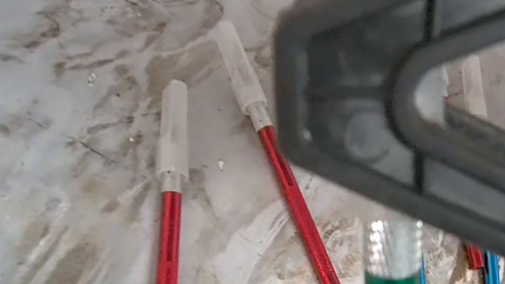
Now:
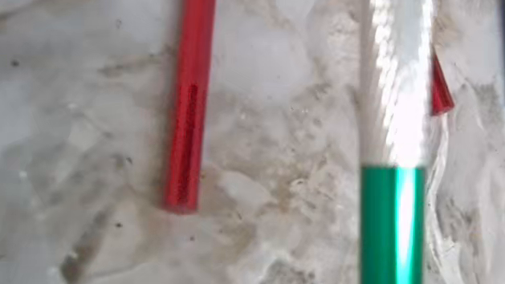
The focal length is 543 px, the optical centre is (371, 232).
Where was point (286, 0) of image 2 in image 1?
[228, 280]
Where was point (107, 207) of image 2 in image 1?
out of view
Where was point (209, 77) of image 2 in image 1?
out of view
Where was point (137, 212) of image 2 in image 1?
out of view
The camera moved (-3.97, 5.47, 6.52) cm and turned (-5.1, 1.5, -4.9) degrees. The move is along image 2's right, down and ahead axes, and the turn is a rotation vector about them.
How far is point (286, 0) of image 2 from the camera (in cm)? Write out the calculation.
Same point in image 1: (228, 280)
Lens distortion: small, but non-square pixels can throw off triangulation
Estimated depth ≈ 15.3 cm
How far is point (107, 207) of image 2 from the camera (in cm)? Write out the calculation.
Same point in image 1: out of view, so can't triangulate
Estimated depth ≈ 11.6 cm
